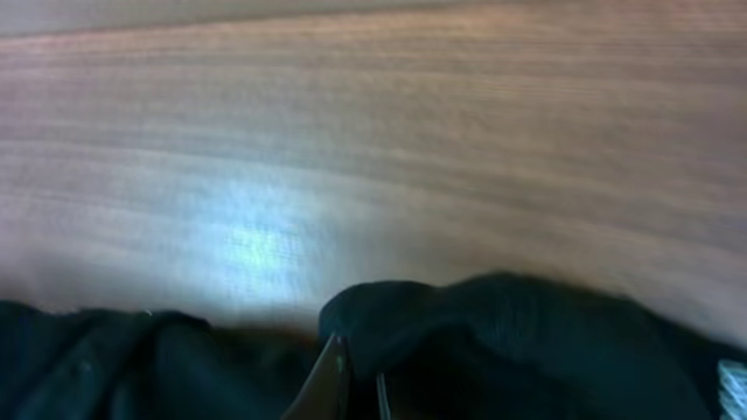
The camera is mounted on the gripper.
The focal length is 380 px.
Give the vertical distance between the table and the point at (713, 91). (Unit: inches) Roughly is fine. about 0 in
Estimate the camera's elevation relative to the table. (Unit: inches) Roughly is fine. about 8 in
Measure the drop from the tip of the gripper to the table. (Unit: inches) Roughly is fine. about 4 in
